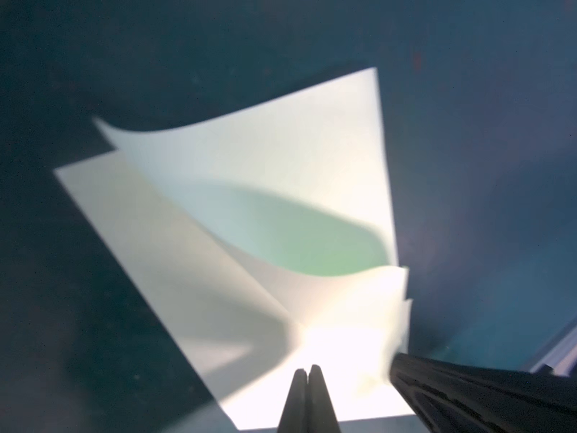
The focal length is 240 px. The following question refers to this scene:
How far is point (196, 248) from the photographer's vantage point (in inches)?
3.12

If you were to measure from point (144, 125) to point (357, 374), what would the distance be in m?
0.142

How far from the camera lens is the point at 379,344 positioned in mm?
130

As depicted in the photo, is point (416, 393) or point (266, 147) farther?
point (416, 393)

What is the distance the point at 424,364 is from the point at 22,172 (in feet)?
0.559

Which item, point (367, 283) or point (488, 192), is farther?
point (488, 192)

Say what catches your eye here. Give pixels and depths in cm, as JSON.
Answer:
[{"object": "curled paper plane", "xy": [264, 150], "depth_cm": 8.1}]

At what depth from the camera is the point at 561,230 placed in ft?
0.705

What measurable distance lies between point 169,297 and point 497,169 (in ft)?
0.611

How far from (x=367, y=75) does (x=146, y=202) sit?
85mm

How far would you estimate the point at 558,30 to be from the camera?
137mm

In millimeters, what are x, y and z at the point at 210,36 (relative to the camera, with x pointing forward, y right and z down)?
(69, -20, -45)

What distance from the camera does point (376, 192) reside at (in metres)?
0.105

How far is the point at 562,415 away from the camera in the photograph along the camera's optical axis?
0.292 feet

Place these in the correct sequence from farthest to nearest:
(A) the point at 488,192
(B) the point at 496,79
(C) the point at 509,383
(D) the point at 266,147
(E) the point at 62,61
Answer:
(A) the point at 488,192 > (B) the point at 496,79 > (C) the point at 509,383 > (D) the point at 266,147 > (E) the point at 62,61

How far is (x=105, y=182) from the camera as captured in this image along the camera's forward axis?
66 millimetres

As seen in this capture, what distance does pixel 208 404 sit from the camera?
93 millimetres

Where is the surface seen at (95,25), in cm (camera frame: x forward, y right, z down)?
(6.0, -4.3, -4.0)
